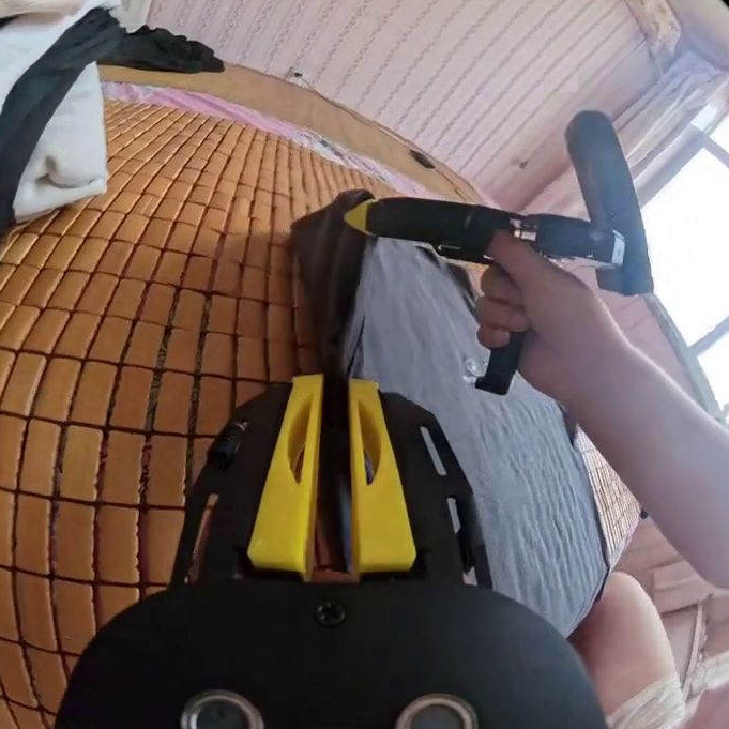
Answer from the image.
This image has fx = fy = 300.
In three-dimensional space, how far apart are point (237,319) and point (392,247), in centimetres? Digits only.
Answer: 32
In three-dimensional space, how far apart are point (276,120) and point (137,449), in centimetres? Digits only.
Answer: 88
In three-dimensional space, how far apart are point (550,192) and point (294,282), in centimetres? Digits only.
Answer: 252
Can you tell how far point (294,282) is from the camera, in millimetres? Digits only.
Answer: 303
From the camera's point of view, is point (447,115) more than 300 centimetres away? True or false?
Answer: false
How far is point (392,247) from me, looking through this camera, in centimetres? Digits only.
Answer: 47
